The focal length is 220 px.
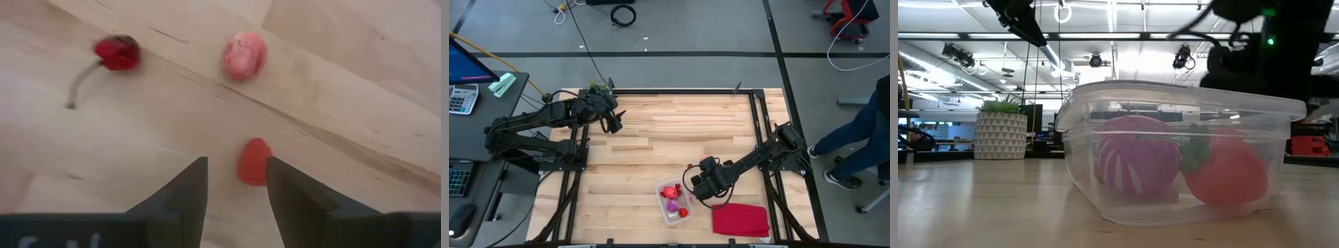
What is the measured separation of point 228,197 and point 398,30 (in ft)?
0.585

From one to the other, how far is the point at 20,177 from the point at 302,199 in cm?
15.6

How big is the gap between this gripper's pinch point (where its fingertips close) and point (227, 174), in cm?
3.9

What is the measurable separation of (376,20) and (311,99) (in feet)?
0.272

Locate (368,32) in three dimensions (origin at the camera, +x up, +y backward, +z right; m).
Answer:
(0.070, -0.165, 0.113)

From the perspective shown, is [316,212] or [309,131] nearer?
[316,212]

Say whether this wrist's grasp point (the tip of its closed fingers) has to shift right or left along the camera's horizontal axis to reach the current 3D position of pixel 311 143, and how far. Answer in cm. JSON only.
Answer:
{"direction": "right", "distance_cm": 5.4}

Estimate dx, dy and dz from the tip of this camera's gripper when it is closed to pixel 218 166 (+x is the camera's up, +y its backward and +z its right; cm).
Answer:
(-0.9, -3.6, -1.0)

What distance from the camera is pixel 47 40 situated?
0.138 meters

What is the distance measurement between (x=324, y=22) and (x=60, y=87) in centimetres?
18.5

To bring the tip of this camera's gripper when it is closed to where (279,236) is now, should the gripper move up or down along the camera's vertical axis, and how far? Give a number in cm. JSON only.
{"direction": "down", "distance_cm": 5.6}

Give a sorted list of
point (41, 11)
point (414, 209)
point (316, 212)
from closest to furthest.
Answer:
point (316, 212)
point (41, 11)
point (414, 209)

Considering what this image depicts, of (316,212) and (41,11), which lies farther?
(41,11)

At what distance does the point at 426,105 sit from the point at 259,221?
15.3 cm

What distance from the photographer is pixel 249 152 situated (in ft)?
0.459

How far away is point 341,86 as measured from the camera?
160mm

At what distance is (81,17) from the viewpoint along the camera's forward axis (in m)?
0.141

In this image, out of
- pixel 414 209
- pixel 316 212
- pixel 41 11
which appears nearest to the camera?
pixel 316 212

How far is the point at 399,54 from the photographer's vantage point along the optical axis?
16.7 centimetres

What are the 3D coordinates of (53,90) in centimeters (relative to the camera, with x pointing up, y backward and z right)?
(2.1, -13.6, -10.2)

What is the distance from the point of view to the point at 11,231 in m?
0.034

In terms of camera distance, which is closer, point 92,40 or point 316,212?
point 316,212

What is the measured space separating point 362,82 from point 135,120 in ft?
0.532

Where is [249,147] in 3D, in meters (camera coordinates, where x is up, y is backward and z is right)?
(-0.014, -0.142, 0.019)

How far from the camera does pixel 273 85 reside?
153mm

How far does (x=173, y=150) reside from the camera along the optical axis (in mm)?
143

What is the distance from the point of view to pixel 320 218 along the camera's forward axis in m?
0.061
